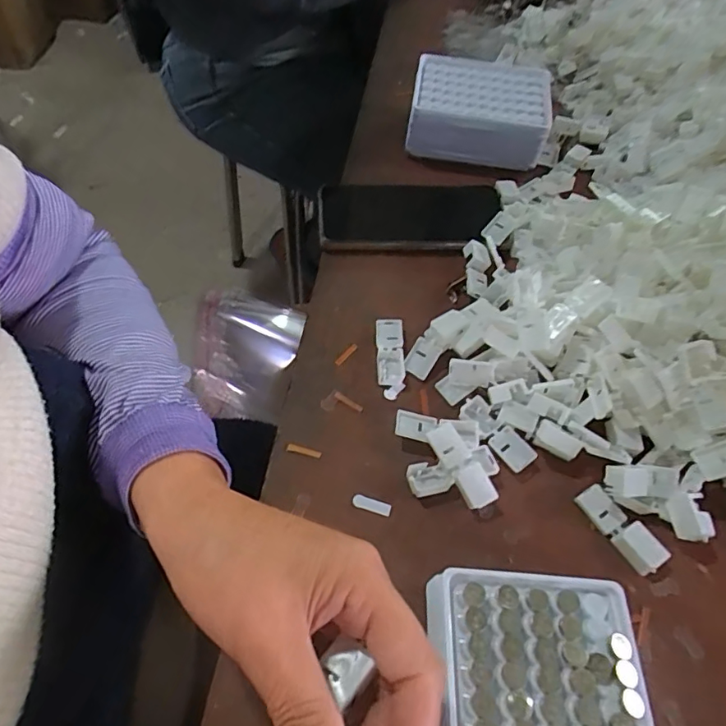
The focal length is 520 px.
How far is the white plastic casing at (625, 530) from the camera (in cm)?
32.1
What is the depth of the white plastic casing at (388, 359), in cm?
38.6
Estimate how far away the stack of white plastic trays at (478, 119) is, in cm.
52.8
